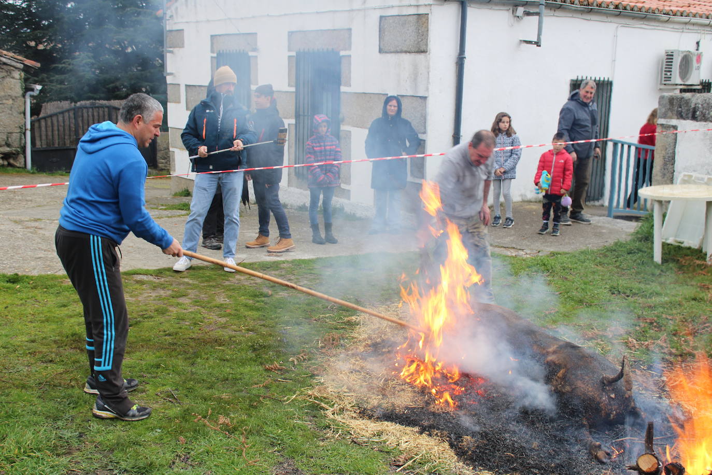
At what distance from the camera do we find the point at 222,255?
27.8 feet

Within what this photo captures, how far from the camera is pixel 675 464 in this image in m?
3.36

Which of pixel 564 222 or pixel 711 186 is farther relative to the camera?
pixel 564 222

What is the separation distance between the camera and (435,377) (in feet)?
15.8

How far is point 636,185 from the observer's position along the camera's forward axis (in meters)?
12.0

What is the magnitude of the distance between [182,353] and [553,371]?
284 cm

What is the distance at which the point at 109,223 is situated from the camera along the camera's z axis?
13.6ft

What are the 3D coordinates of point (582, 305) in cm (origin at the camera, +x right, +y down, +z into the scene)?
(231, 69, 670)

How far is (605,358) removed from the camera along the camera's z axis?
4.77 metres

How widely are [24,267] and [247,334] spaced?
325cm

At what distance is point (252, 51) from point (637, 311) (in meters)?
8.93

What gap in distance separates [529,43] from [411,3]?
2220mm

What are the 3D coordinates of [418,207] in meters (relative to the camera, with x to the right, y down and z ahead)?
(0.97, -0.46, 10.23)

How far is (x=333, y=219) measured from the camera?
11109mm

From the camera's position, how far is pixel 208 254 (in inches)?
334

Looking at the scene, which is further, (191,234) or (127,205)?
(191,234)

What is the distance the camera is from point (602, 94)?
12.2 meters

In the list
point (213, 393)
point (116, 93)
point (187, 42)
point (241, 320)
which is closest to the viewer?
point (213, 393)

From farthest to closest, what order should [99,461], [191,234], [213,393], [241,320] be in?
[191,234] > [241,320] > [213,393] > [99,461]

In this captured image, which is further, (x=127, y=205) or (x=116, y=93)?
(x=116, y=93)

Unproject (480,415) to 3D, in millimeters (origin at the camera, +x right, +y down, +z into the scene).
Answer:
(818, 1173, 4336)

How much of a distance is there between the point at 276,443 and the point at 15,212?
29.3ft

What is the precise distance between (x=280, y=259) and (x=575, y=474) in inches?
205
